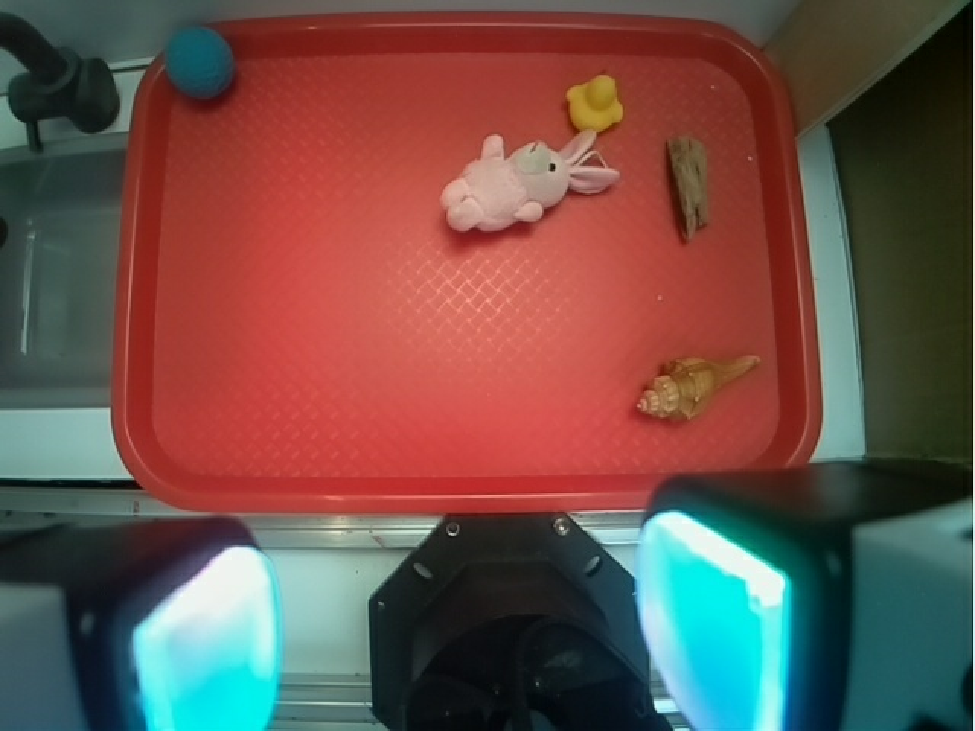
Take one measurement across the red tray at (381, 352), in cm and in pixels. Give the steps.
Actual span ~ 40.1 cm
Edges: (119, 263), (808, 263)
Apparent span = 808 - 119 = 689 px
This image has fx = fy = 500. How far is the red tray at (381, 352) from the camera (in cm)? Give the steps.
Depth = focal length * actual span / apparent span = 500 * 40.1 / 689 = 29.1 cm
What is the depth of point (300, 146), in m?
0.301
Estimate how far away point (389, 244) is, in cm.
29.7
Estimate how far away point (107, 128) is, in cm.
30.8
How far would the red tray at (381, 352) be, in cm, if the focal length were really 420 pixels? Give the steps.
Depth = focal length * actual span / apparent span = 420 * 40.1 / 689 = 24.4 cm
